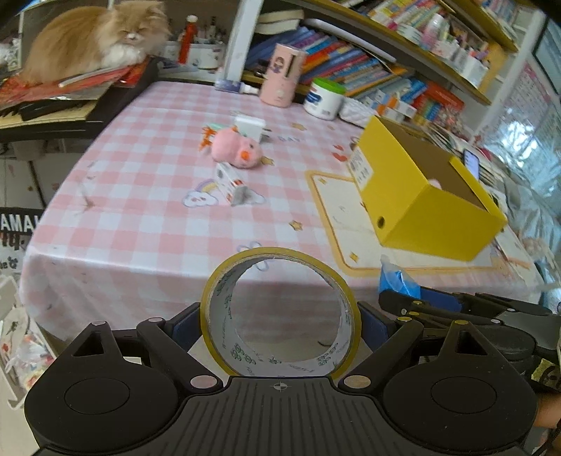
### how far is the spot at pixel (218,89) from the table located at (140,196) in real life
Give it in cm. Round it. Leave out the unit.
47

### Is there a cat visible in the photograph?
Yes, a cat is visible.

### Please tell me the depth of the spot at pixel (187,87) as seen from the camera. Give it in cm. Round it. Leave out the unit.
58

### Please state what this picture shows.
The picture shows a table with a pink and white checked cloth holding a few small objects and a yellow box, with books on shelves behind it and a gripper device in the foreground.

### Looking at this photo, what's the depth of the table located at (140,196), in cm? Round it. Leave out the unit.
30

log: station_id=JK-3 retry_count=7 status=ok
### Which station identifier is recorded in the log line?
The recorded station identifier is JK-3.

### Estimate, in the real 3D scene, the distance from the spot at pixel (187,87) to the spot at pixel (183,167). Give it in cm. Round it. Leave out the unit.
40

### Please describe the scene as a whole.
A cluttered room is seen from behind a black gripper device with a pale ring at its centre. A table covered with a checked cloth holds several small items and a yellow box. Rows of books stand on shelves beyond it, and an orange and white cat rests at the upper left.

